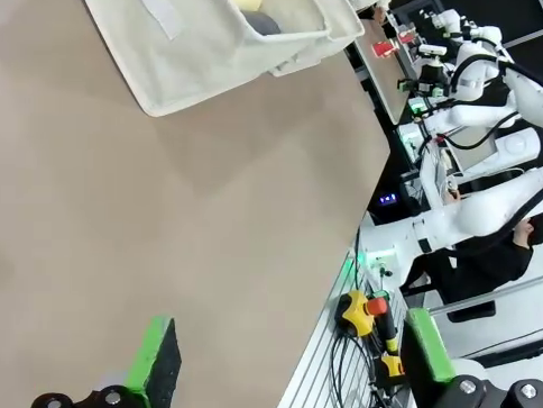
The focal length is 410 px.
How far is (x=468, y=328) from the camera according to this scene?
2920mm

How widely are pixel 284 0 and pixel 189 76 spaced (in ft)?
0.913

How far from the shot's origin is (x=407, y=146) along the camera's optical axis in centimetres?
221.7

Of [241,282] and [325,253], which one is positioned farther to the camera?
[325,253]

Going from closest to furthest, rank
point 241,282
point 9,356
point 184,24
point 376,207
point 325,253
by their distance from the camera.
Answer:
point 9,356 → point 184,24 → point 241,282 → point 325,253 → point 376,207

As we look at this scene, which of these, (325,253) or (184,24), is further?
(325,253)

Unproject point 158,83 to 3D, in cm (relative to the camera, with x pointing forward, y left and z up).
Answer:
(36.9, 10.8, 11.5)

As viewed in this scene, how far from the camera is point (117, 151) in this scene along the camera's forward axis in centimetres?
33.9

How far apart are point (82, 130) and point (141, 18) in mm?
120

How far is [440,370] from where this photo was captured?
10.8 cm

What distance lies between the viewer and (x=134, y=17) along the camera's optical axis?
1.119 ft

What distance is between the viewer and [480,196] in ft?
3.107

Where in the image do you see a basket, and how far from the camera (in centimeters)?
(167, 19), 33.0 centimeters

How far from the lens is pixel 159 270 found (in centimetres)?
33.7

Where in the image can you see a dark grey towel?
(260, 21)

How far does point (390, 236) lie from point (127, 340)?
2.965 ft

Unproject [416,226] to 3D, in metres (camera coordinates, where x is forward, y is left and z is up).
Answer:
(1.034, -0.386, -0.059)

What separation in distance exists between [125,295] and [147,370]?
0.204 meters

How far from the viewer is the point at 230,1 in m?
0.303
